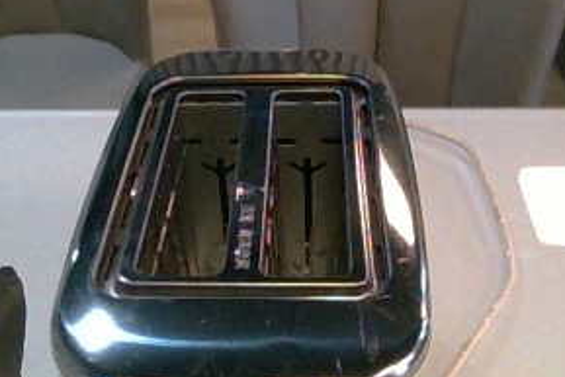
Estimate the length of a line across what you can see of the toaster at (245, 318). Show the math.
Actual span ≈ 14.4 cm
Endpoints: (53, 318), (429, 318)
Span in the image = 429 − 53 = 376 px
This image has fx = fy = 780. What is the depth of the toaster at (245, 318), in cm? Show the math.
Distance from the camera = focal length × actual span ÷ span in the image = 780 × 14.4 ÷ 376 = 29.9 cm
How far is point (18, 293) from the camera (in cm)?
9.9
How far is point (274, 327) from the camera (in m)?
0.289
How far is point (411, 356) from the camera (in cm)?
28.1
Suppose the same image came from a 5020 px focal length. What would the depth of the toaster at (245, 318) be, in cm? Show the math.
Distance from the camera = focal length × actual span ÷ span in the image = 5020 × 14.4 ÷ 376 = 192.3 cm
